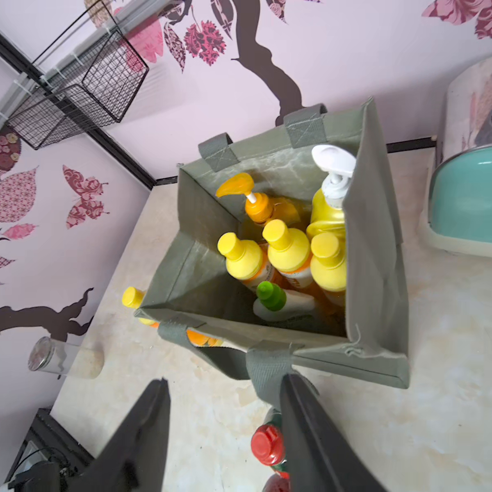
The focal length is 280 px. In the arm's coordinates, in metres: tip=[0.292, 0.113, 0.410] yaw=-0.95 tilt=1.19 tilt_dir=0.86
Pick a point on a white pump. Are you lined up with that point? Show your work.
White pump: at (334, 159)
Going straight down, the gripper lands at: (378, 449)
Offset right in the picture ≈ 0.059 m, ignoring height (the point only appears left of the landing spot because of the viewpoint)
Offset up in the picture ≈ 0.200 m
Picture right, in the arm's axes = (cos(yaw), sin(yaw)) = (cos(-0.95), sin(-0.95)) = (0.582, -0.813)
Picture up, in the arm's axes = (-sin(yaw), cos(yaw)) = (0.813, 0.582)
Move = offset right × picture right + offset up × picture up = 0.059 × (0.582, -0.813) + 0.200 × (0.813, 0.582) = (0.197, 0.068) m
Target = tip + move = (0.292, 0.113) + (0.197, 0.068) = (0.489, 0.181) m
Length of the move = √(0.197² + 0.068²) = 0.208 m
Lined up (within 0.02 m)? 0.208 ≥ 0.02, so no
